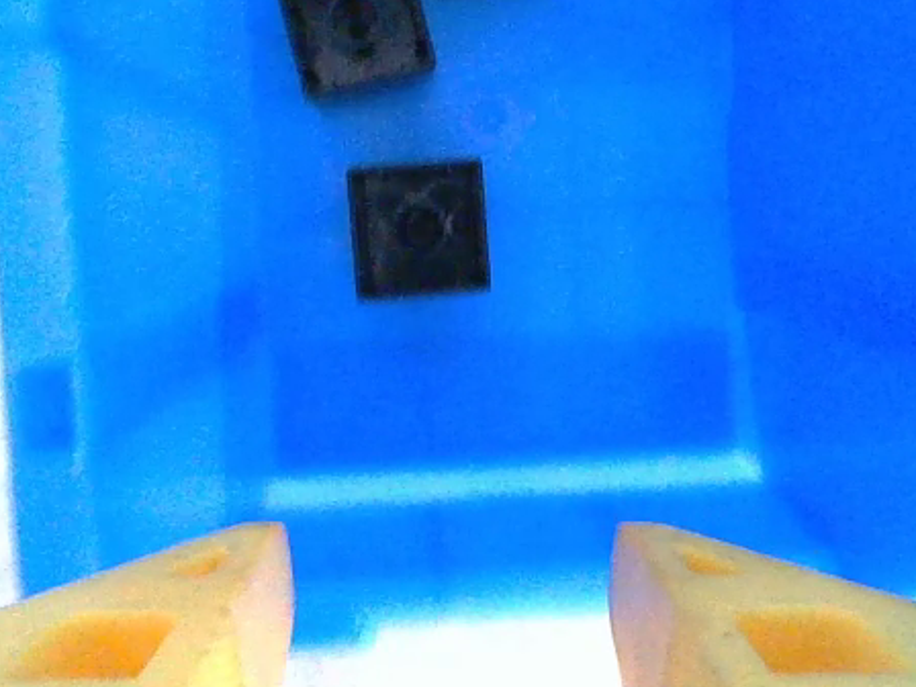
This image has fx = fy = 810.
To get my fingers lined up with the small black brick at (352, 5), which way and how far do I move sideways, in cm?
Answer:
2.2cm to the left.
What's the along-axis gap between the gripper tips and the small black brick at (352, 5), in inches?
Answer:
5.1in.
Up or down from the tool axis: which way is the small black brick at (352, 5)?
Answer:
Up.
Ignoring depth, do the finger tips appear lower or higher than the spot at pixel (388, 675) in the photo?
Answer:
Higher.
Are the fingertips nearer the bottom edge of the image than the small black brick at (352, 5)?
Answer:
Yes.
